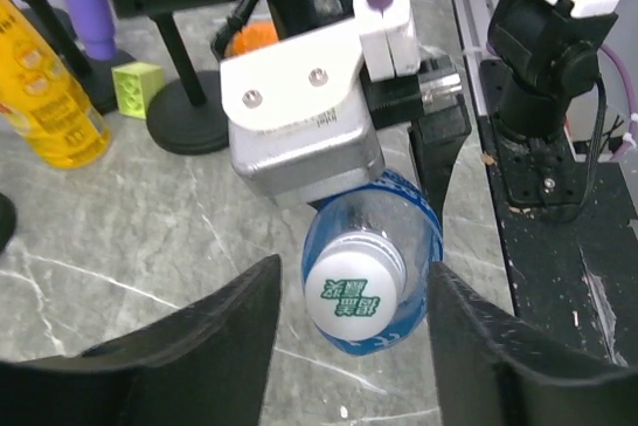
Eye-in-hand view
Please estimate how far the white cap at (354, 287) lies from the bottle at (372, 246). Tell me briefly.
The Euclidean distance from the white cap at (354, 287) to the bottle at (372, 246) measures 15 millimetres.

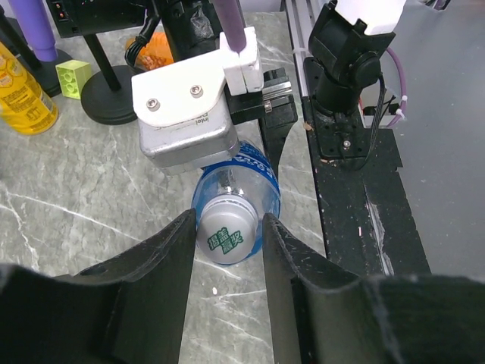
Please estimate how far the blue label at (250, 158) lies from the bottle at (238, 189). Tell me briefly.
The Euclidean distance from the blue label at (250, 158) to the bottle at (238, 189) measures 27 millimetres.

